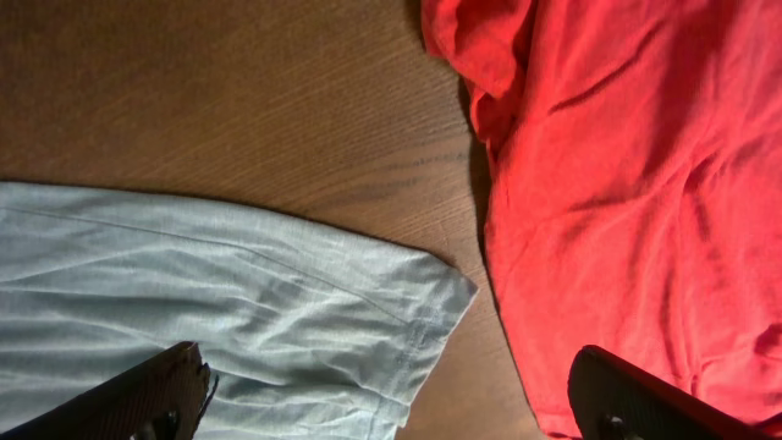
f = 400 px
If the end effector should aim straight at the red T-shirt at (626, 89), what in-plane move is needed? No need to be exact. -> right 13 cm and up 5 cm
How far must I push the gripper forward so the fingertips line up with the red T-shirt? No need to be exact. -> 15 cm
